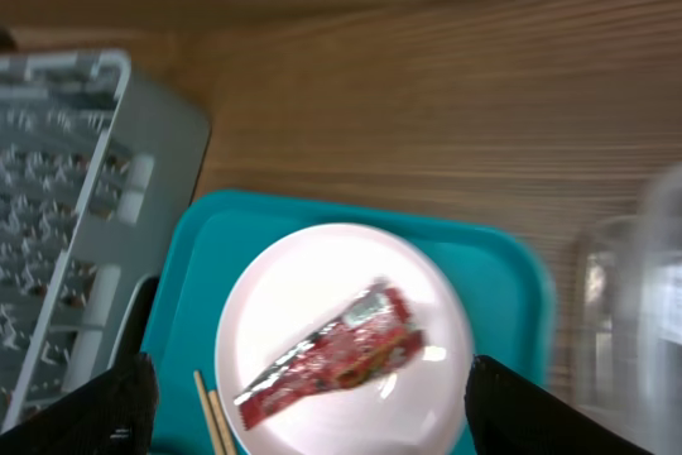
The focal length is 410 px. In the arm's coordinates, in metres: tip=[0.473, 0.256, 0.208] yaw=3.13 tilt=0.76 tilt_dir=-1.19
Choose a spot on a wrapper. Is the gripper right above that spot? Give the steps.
Wrapper: pixel (370, 339)
Going straight down, the gripper lands at: (409, 350)
Gap right in the image ≈ -0.023 m
Gap up in the image ≈ 0.007 m
Image right, in the arm's axes = (cos(yaw), sin(yaw)) = (cos(3.13), sin(3.13)) = (-1.000, 0.012)
Image up, in the arm's axes = (-sin(yaw), cos(yaw)) = (-0.012, -1.000)
Move = gap right × image right + gap up × image up = -0.023 × (-1.000, 0.012) + 0.007 × (-0.012, -1.000) = (0.023, -0.007) m
Goal = tip + move = (0.473, 0.256) + (0.023, -0.007) = (0.496, 0.249) m
Length of the move = √(0.023² + (-0.007)²) = 0.024 m
Lined up (within 0.02 m)? 0.024 ≥ 0.02, so no
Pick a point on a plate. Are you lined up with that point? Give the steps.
Plate: pixel (398, 416)
Going straight down, the gripper lands at: (409, 350)
Gap right in the image ≈ -0.012 m
Gap up in the image ≈ -0.043 m
Image right, in the arm's axes = (cos(yaw), sin(yaw)) = (cos(3.13), sin(3.13)) = (-1.000, 0.012)
Image up, in the arm's axes = (-sin(yaw), cos(yaw)) = (-0.012, -1.000)
Move = gap right × image right + gap up × image up = -0.012 × (-1.000, 0.012) + (-0.043) × (-0.012, -1.000) = (0.013, 0.043) m
Goal = tip + move = (0.473, 0.256) + (0.013, 0.043) = (0.486, 0.299) m
Length of the move = √(0.013² + 0.043²) = 0.045 m
Lined up (within 0.02 m)? 0.045 ≥ 0.02, so no
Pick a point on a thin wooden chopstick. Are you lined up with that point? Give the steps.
Thin wooden chopstick: pixel (219, 412)
Going straight down, the gripper lands at: (409, 350)
Gap right in the image ≈ -0.151 m
Gap up in the image ≈ -0.050 m
Image right, in the arm's axes = (cos(yaw), sin(yaw)) = (cos(3.13), sin(3.13)) = (-1.000, 0.012)
Image up, in the arm's axes = (-sin(yaw), cos(yaw)) = (-0.012, -1.000)
Move = gap right × image right + gap up × image up = -0.151 × (-1.000, 0.012) + (-0.050) × (-0.012, -1.000) = (0.152, 0.048) m
Goal = tip + move = (0.473, 0.256) + (0.152, 0.048) = (0.625, 0.304) m
Length of the move = √(0.152² + 0.048²) = 0.159 m
Lined up (within 0.02 m)? 0.159 ≥ 0.02, so no
